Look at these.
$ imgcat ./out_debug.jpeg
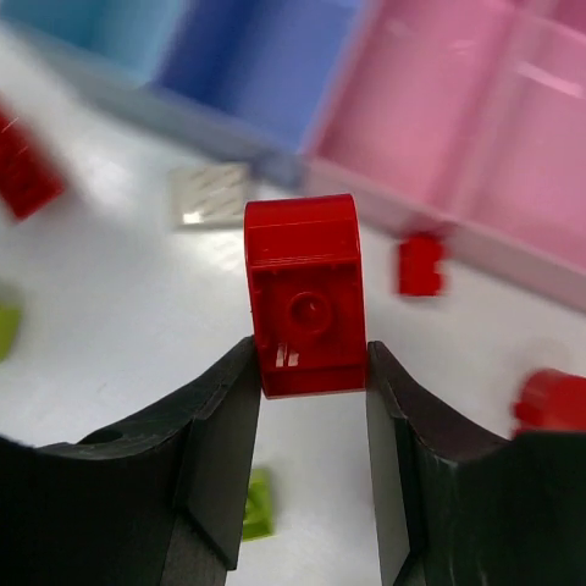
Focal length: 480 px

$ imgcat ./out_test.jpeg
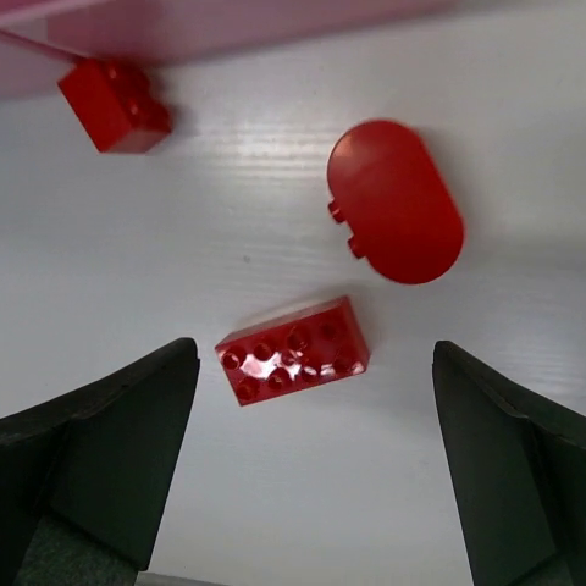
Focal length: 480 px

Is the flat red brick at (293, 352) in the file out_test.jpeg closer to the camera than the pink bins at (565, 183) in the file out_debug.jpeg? yes
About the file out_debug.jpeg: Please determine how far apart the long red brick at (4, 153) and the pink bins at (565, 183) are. 0.320 m
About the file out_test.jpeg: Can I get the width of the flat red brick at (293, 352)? 0.034 m
